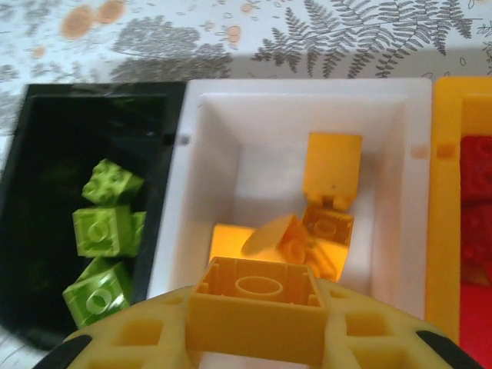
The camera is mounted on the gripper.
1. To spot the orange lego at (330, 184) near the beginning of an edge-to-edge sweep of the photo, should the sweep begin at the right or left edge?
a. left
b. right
b
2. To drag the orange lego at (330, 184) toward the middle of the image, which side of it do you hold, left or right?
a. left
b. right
a
